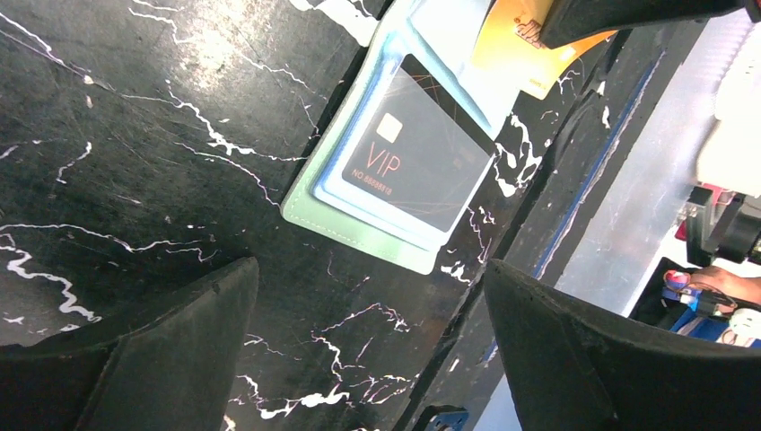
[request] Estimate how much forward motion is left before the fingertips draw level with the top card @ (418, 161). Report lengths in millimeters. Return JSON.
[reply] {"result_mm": 60}
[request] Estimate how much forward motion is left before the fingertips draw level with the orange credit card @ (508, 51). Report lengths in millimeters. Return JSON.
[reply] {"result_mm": 109}
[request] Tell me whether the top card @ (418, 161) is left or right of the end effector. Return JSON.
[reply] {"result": "right"}
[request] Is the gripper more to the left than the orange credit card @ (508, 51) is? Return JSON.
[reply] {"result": true}
